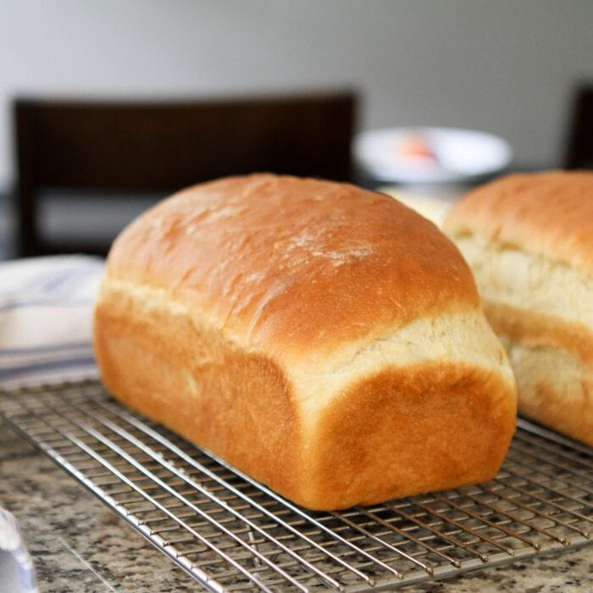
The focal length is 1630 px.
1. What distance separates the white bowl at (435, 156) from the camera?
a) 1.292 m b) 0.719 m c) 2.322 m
c) 2.322 m
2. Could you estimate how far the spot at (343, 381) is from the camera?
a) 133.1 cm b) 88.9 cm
b) 88.9 cm
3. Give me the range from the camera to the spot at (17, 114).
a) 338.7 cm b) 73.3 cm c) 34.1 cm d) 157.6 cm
d) 157.6 cm
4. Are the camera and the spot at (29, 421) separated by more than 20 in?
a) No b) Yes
b) Yes
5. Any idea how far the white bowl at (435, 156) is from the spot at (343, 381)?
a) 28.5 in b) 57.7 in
b) 57.7 in
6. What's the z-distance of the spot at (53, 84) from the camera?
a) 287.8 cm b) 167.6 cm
a) 287.8 cm
